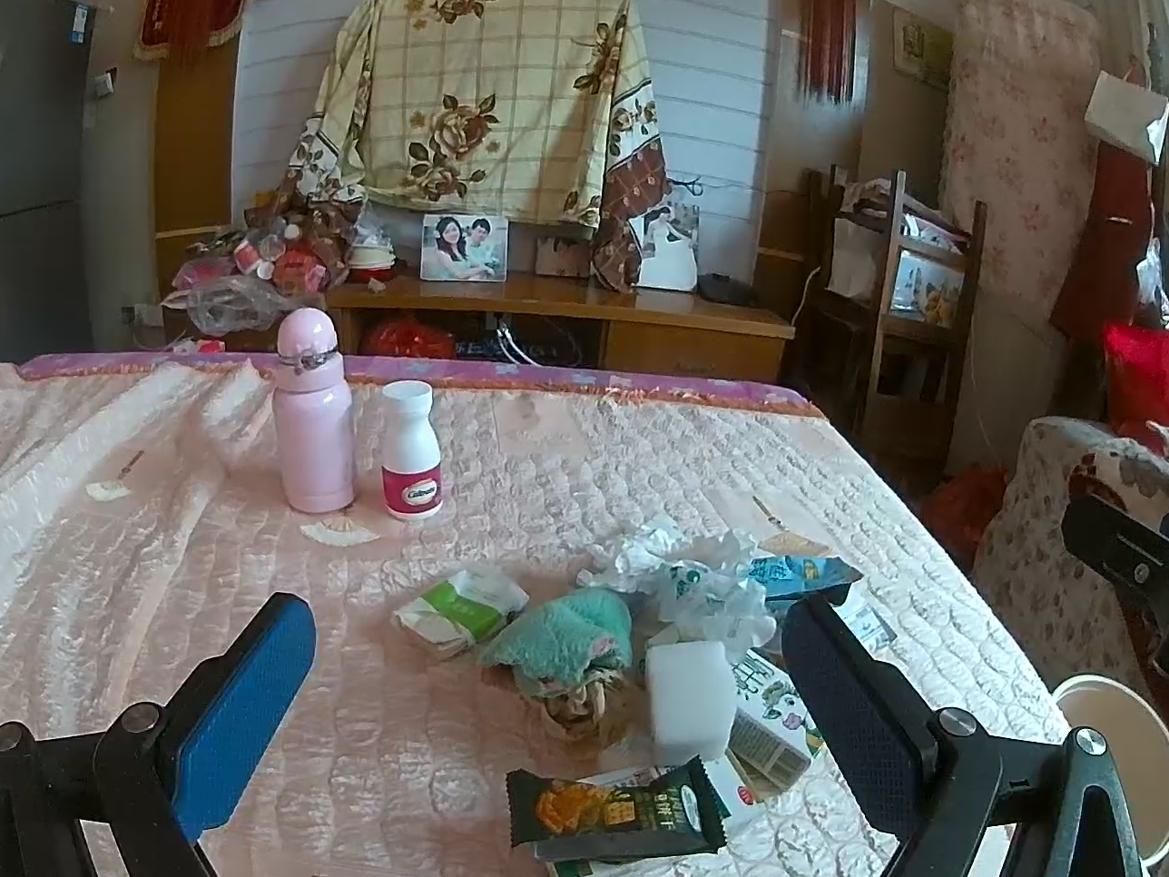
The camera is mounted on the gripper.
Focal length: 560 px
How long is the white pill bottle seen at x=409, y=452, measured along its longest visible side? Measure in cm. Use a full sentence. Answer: At its longest, the white pill bottle seen at x=409, y=452 measures roughly 11.2 centimeters.
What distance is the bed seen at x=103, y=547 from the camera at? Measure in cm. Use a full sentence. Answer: The estimated depth of the bed seen at x=103, y=547 from the camera is 35.7 centimeters.
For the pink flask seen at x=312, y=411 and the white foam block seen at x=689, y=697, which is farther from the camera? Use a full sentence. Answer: Of the pink flask seen at x=312, y=411 and the white foam block seen at x=689, y=697, the more distant from the viewpoint is the pink flask.
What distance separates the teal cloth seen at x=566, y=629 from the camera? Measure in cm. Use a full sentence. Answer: From the lens, the teal cloth seen at x=566, y=629 is about 25.1 centimeters away.
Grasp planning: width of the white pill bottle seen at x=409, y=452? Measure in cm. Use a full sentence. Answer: The estimated width of the white pill bottle seen at x=409, y=452 is 4.7 centimeters.
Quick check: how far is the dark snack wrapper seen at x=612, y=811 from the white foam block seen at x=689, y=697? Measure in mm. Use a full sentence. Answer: The 3D distance between the dark snack wrapper seen at x=612, y=811 and the white foam block seen at x=689, y=697 comes to 70 millimeters.
